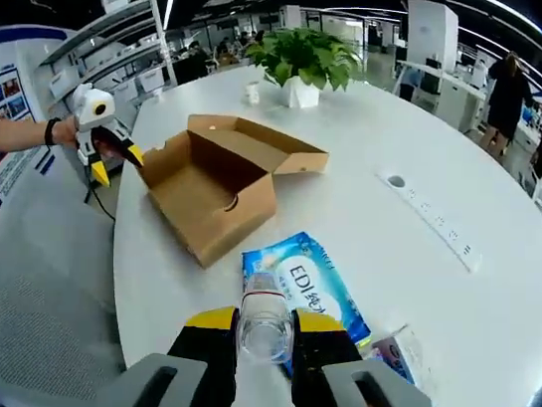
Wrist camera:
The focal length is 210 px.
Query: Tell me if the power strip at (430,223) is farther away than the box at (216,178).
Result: No
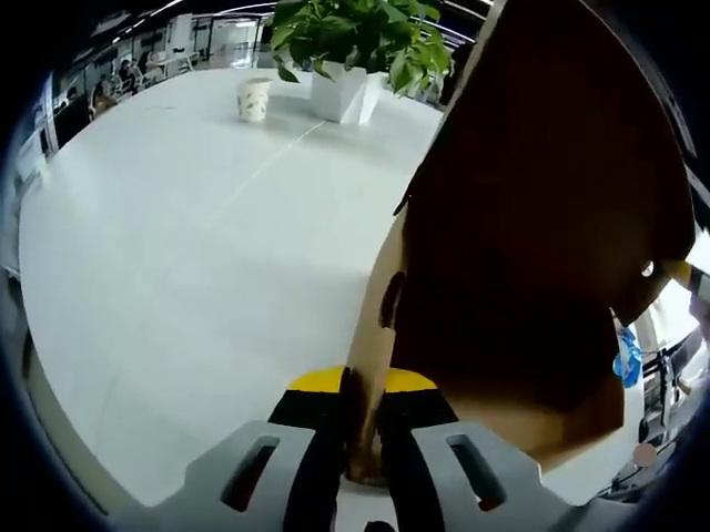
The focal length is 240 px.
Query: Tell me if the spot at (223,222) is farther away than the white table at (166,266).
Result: Yes
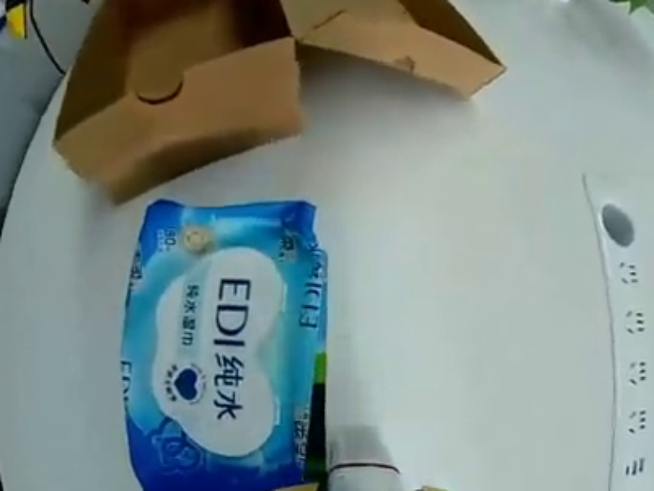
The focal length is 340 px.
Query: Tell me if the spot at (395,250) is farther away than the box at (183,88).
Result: Yes
